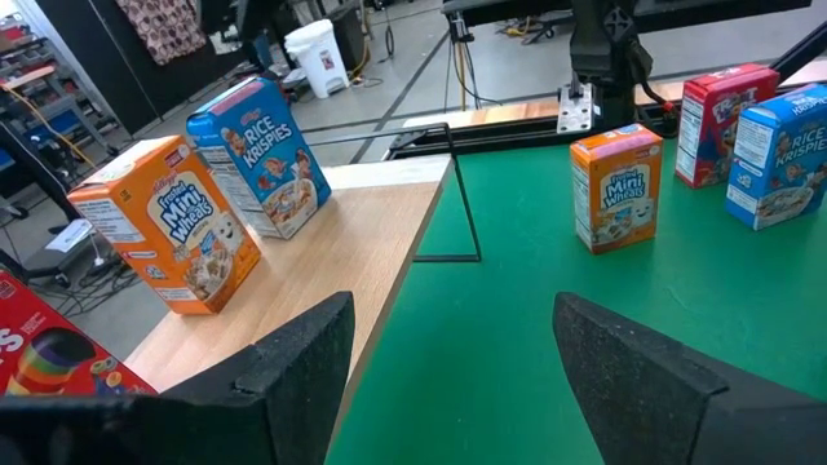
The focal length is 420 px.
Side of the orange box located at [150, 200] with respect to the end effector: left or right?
left
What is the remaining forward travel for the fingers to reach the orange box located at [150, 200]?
174mm
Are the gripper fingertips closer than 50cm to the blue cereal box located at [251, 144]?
yes
